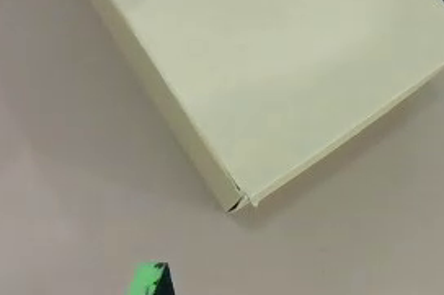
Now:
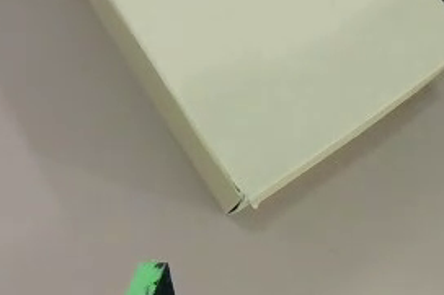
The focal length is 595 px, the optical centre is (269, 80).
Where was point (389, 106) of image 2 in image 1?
[390, 106]
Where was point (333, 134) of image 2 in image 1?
[334, 133]
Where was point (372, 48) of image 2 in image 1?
[373, 47]
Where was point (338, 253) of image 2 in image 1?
[338, 252]
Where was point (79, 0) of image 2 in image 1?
out of view
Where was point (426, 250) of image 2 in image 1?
[426, 249]
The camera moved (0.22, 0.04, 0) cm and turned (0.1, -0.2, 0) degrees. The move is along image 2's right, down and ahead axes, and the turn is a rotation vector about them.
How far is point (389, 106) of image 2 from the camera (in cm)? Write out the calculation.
Same point in image 1: (390, 106)
Lens distortion: small
Corrected for the turn = (390, 106) rotated by (-0.1, 0.2, 0) degrees = (392, 107)
Disparity in x = 392 - 389 = 3 px, too small to triangulate
Estimated depth ≈ 39.2 cm
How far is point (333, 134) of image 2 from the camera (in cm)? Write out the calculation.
Same point in image 1: (334, 133)
Lens distortion: small
Corrected for the turn = (334, 133) rotated by (-0.1, 0.2, 0) degrees = (336, 134)
Disparity in x = 336 - 333 = 3 px, too small to triangulate
Estimated depth ≈ 37.8 cm
